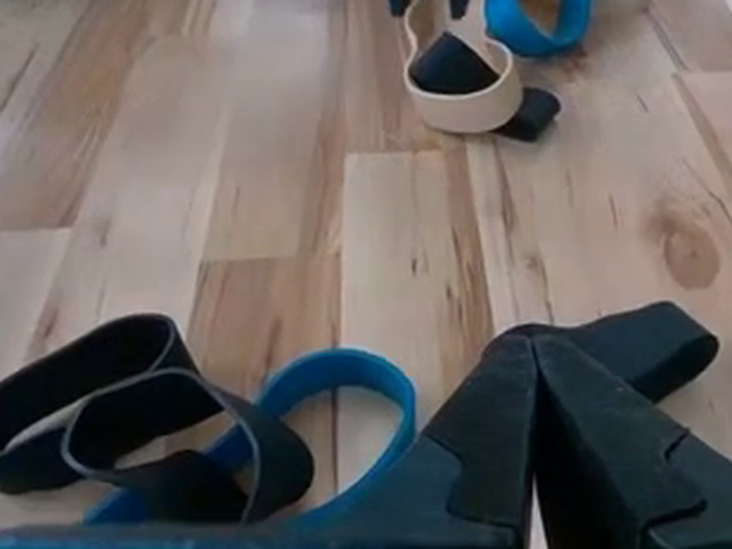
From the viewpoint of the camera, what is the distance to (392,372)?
0.657 feet

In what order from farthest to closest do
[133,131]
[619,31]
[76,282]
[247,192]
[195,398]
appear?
[619,31] → [133,131] → [247,192] → [76,282] → [195,398]

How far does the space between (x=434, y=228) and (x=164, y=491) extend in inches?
4.65

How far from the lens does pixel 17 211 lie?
0.27 meters

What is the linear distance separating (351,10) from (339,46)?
2.9 cm

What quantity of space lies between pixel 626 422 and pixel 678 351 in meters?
0.12

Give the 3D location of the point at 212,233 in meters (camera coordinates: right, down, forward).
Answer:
(-0.049, -0.014, 0.256)

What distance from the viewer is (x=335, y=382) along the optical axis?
20.8cm

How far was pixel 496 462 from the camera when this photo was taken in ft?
0.22

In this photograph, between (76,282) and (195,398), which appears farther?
(76,282)

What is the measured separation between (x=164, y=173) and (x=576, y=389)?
22.0cm

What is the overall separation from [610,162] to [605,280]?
0.188 feet

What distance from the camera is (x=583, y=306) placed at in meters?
0.22

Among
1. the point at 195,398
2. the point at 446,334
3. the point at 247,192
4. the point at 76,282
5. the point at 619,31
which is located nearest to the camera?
the point at 195,398

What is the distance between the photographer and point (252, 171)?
10.84 inches

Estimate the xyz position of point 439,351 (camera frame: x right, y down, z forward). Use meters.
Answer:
(0.021, 0.021, 0.216)

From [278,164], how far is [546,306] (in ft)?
0.36

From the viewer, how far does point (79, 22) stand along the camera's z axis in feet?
1.17

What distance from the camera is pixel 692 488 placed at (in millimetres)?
61

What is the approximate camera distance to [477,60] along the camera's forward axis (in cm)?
27.0

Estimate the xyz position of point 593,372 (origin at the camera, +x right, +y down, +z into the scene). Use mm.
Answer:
(27, 12, 90)

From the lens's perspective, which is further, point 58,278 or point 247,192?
point 247,192
